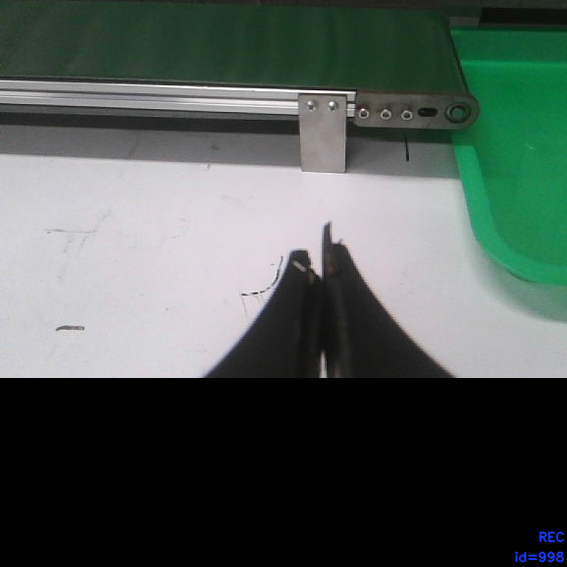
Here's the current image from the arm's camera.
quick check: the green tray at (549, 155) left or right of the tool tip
right
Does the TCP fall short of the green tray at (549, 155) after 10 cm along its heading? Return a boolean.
true
